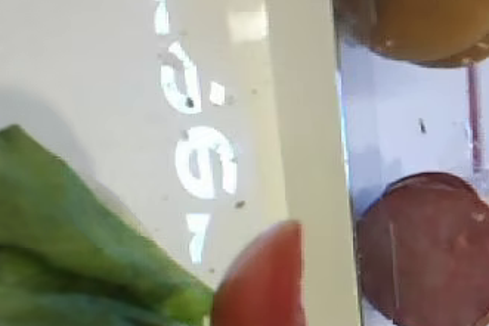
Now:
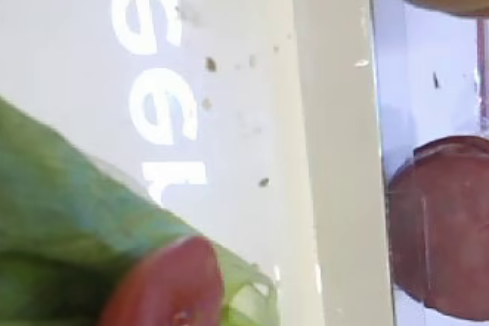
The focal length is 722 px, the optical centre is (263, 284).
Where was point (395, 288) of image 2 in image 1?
[366, 307]
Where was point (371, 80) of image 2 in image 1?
[339, 122]
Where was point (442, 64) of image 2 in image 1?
[429, 111]
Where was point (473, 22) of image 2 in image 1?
[463, 75]
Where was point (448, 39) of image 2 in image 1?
[435, 88]
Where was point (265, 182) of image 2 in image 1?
[246, 204]
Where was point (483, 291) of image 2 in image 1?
[443, 308]
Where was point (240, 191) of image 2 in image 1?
[222, 210]
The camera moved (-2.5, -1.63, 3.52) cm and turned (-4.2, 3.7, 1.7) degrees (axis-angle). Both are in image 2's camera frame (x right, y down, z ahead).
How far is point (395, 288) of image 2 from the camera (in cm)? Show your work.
Same point in image 1: (366, 307)
Lens distortion: small
With the camera's turn undone = (366, 307) rotated by (4.2, -3.7, -1.7) degrees = (319, 252)
Shift in x = 319 - 395 = -76 px
Pixels from centre = 319 - 263 = 56 px
Depth = (focal length * move right - pixels from centre * move ahead) / shift = (722 * (-2.5) - 56 * 3.52) / (-76) = (-1805 - 197.12) / (-76) = -2002.12 / (-76) = 26.3 cm
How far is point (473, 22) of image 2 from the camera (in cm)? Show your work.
Same point in image 1: (463, 75)
Lens distortion: small
With the camera's turn undone = (463, 75) rotated by (4.2, -3.7, -1.7) degrees = (411, 15)
Shift in x = 411 - 473 = -62 px
Pixels from centre = 411 - 263 = 148 px
Depth = (focal length * move right - pixels from centre * move ahead) / shift = (722 * (-2.5) - 148 * 3.52) / (-62) = (-1805 - 520.96) / (-62) = -2325.96 / (-62) = 37.5 cm
